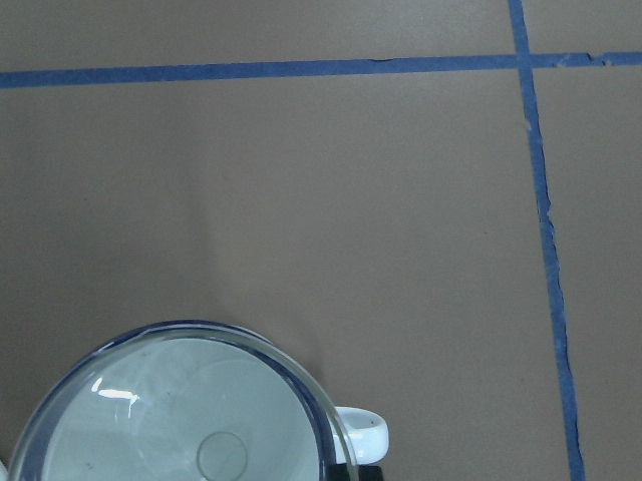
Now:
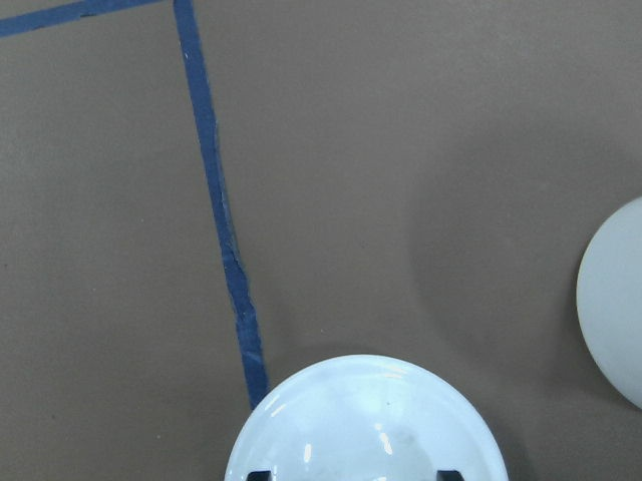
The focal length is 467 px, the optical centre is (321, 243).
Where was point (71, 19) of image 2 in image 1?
out of view
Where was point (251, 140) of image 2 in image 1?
out of view
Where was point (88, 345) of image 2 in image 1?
out of view
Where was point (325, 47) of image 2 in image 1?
out of view
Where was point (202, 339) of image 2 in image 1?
out of view
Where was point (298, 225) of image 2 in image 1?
out of view
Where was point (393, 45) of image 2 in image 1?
[34, 170]
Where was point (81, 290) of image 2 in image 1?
out of view
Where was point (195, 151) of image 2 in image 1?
out of view
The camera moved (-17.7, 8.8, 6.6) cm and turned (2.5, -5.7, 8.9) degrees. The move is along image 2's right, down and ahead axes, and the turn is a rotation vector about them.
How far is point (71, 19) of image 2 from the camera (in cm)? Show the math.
In image 1: out of view, so can't triangulate
Estimated depth ≈ 22.8 cm
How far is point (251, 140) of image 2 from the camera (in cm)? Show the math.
In image 1: out of view, so can't triangulate
Estimated depth ≈ 21.6 cm
